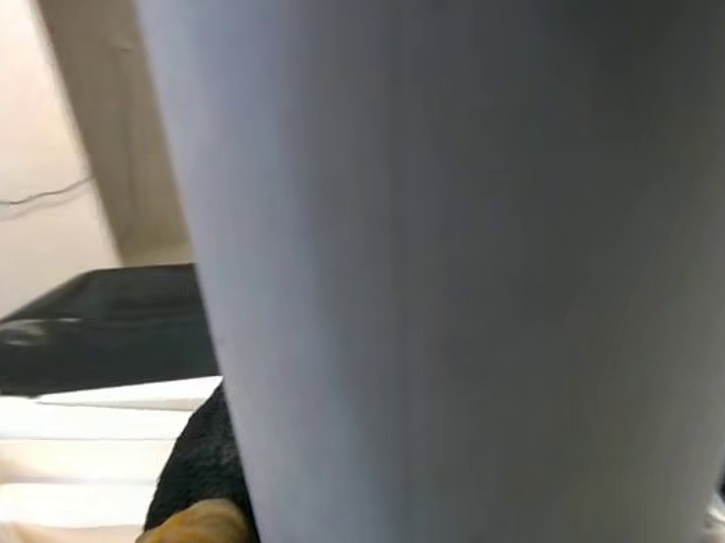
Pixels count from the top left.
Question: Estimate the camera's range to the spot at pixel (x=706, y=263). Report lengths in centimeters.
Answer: 5.2

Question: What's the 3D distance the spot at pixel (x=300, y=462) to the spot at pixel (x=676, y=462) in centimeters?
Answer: 4.1

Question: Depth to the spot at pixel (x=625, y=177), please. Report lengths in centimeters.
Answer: 4.6

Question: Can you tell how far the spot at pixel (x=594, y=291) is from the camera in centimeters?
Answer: 5.0

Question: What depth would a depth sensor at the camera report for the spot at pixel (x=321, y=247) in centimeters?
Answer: 5.2

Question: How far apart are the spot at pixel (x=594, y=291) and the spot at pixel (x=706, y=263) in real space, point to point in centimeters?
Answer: 1.2

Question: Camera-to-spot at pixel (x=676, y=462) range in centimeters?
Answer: 6.1

